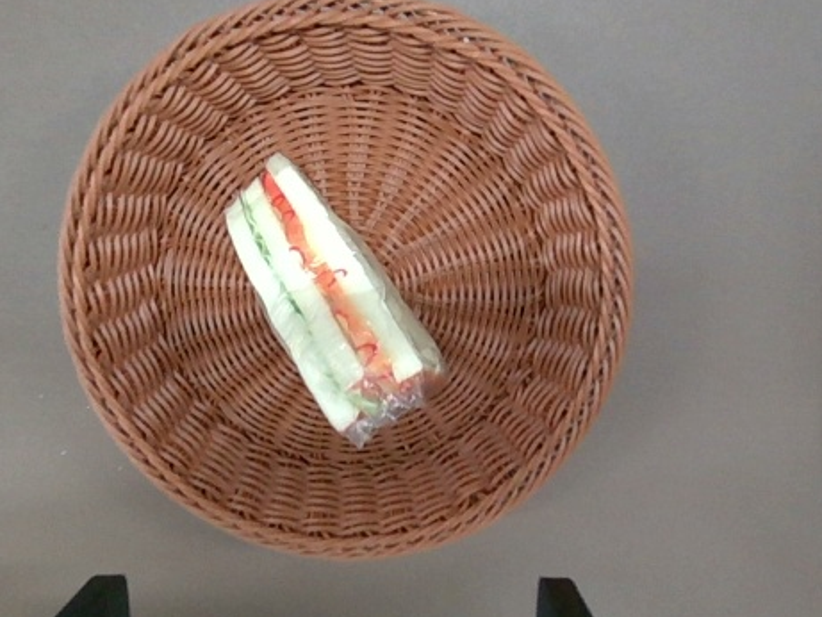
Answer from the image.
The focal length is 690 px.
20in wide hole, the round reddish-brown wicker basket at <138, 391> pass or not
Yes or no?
Yes.
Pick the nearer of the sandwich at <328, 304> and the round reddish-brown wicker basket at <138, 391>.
sandwich
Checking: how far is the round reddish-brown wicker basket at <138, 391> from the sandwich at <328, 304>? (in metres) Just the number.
0.141
